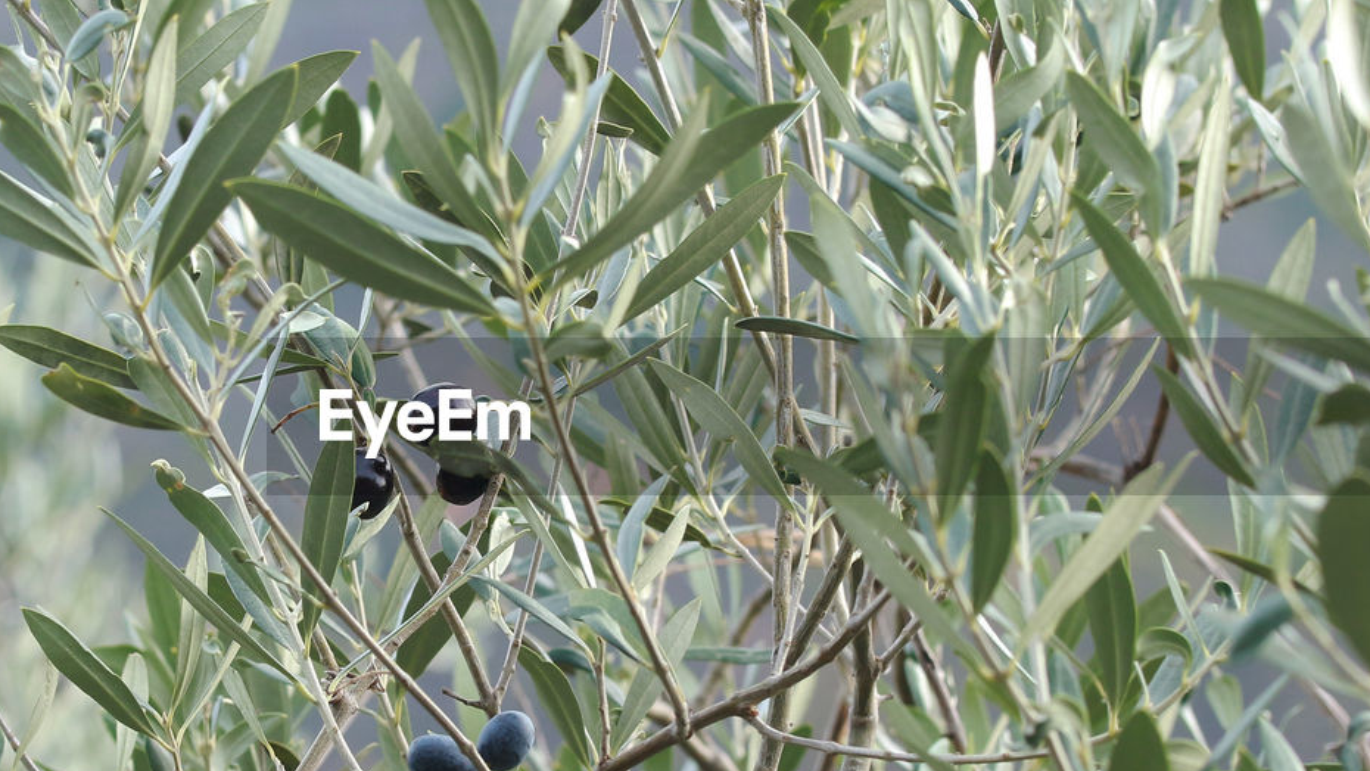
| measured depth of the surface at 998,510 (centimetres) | 44 |
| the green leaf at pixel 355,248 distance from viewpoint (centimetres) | 47 |
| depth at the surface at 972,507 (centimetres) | 45 |
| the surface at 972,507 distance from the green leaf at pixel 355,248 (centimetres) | 14 |
